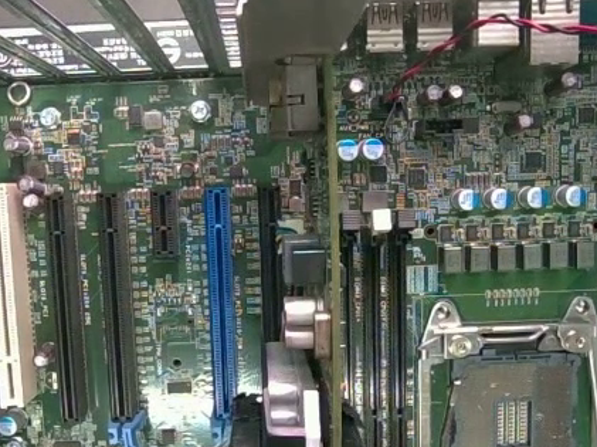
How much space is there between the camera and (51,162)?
21.1 centimetres

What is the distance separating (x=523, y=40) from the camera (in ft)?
0.64

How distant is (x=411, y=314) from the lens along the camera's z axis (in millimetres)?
224

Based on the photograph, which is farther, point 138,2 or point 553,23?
point 553,23

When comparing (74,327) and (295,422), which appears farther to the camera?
(74,327)

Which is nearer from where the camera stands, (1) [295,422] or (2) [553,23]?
(1) [295,422]

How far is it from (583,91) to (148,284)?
0.18 metres

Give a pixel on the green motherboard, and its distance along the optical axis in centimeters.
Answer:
(169,363), 21.8 centimeters

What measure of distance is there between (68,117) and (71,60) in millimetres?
35

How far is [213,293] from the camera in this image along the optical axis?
8.32 inches

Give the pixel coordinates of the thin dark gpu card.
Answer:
[301, 307]

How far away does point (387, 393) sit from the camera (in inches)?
8.84

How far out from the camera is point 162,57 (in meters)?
0.18

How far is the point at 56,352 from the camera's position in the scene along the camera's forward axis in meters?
0.21

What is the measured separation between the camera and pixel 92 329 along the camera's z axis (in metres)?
0.21

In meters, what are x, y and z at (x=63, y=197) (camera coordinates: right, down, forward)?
(-0.089, -0.010, 0.206)

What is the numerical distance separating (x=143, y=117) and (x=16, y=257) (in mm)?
72

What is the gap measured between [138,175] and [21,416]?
10.8 cm

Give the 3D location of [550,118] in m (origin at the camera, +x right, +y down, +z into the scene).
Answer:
(0.097, -0.040, 0.223)
